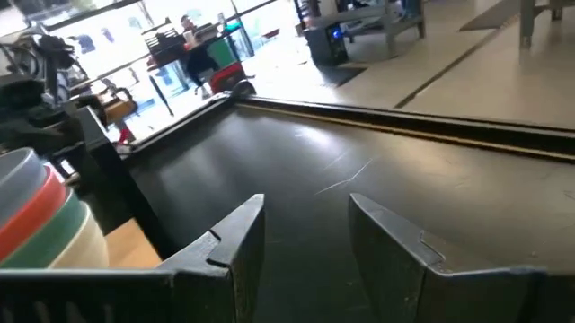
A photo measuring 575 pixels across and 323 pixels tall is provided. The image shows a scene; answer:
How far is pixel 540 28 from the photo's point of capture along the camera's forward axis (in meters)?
2.65

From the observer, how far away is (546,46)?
7.686 feet

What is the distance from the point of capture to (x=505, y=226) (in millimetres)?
230

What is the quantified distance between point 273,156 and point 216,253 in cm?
41.9

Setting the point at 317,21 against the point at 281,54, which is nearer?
the point at 317,21

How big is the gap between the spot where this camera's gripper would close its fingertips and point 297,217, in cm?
22.5

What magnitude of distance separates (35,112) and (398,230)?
561 mm

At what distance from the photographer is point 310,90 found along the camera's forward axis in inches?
139.15

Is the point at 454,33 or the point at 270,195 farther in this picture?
the point at 454,33

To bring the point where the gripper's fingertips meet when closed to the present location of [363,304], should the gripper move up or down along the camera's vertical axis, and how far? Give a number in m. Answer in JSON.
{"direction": "down", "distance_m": 0.089}

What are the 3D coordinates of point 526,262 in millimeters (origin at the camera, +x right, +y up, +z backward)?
(167, -71, -202)

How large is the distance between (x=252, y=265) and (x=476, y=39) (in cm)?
380.7

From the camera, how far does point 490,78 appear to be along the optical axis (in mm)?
2271

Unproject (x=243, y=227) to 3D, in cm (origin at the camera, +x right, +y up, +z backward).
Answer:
(-1.1, -1.8, -7.7)

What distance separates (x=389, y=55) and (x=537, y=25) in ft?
4.54

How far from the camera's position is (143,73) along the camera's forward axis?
12.243ft

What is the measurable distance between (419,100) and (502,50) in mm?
978

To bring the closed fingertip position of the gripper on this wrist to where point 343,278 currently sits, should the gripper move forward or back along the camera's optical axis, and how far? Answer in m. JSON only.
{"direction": "forward", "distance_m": 0.133}

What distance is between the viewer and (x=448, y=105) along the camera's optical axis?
2170 mm

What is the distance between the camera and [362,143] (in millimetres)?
416

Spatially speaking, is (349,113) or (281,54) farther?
(281,54)

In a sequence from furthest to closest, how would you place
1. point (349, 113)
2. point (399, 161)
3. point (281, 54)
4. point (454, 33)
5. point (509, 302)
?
point (281, 54)
point (454, 33)
point (349, 113)
point (399, 161)
point (509, 302)

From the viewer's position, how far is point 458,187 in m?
0.28

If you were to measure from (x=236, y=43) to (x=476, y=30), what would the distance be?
302.9 cm

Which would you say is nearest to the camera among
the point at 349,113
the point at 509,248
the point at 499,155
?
the point at 509,248

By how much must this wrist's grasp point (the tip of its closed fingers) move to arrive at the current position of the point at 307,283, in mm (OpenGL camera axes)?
(7, -87, -142)

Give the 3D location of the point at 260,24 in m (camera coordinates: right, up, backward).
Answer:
(-0.396, 1.992, -4.290)
